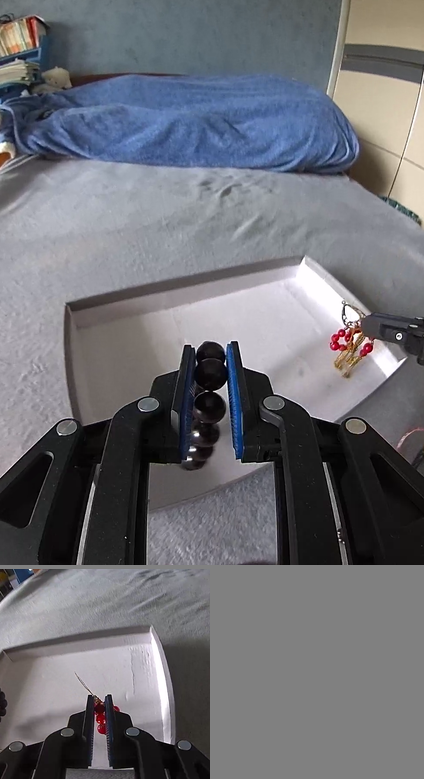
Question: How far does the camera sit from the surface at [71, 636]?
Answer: 10.0 inches

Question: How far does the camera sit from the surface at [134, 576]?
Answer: 18.1 inches

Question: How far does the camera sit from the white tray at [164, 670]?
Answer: 6.9 inches

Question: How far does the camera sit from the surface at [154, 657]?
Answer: 8.9 inches

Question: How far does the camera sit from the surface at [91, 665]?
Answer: 9.8 inches

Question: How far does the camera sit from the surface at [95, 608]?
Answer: 14.7 inches

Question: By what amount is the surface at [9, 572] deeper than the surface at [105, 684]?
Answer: 52.0 inches

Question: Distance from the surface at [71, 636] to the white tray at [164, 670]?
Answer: 6.1 inches

